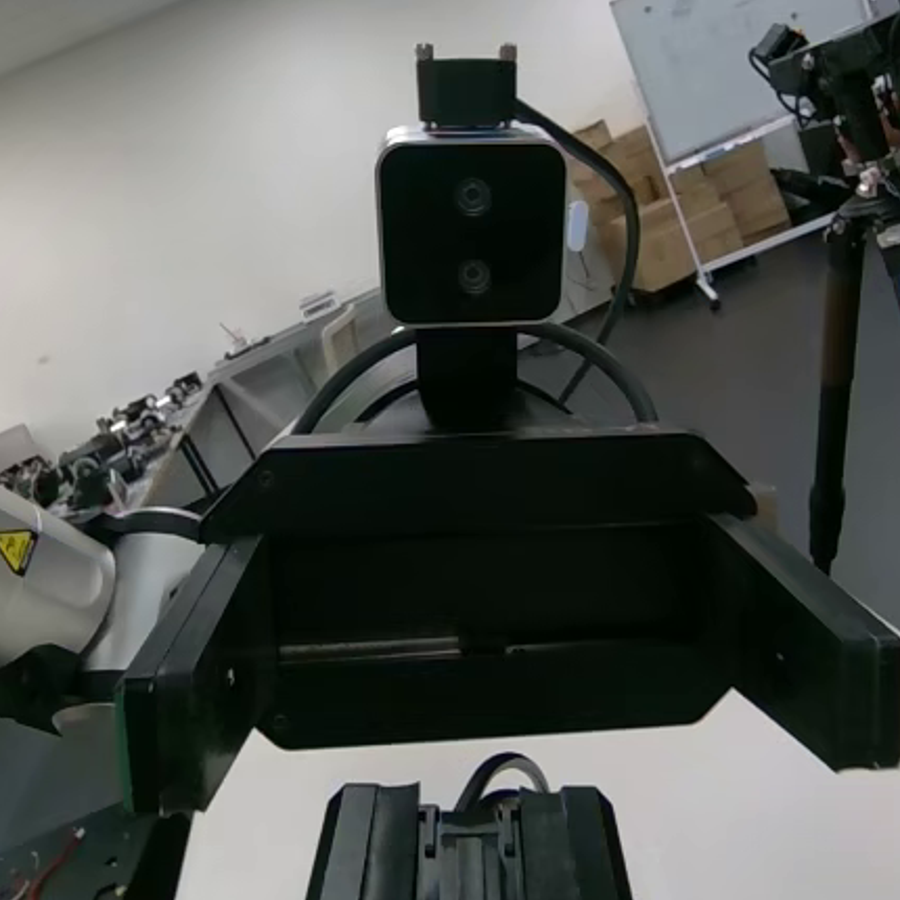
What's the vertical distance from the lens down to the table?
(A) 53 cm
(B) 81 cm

A

